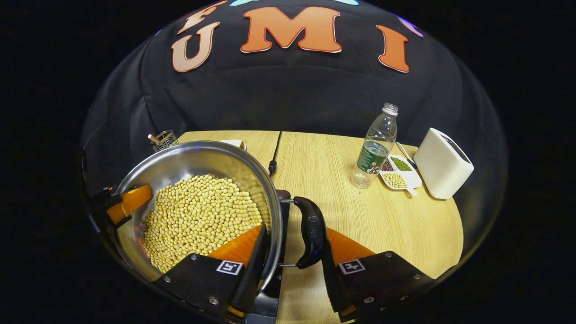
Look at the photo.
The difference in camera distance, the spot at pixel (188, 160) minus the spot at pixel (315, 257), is 12.5 centimeters.
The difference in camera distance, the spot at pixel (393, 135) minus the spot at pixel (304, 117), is -34.2 centimeters.
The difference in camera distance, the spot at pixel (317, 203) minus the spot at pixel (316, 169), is -8.8 centimeters.
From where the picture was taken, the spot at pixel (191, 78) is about 40.4 centimeters away.
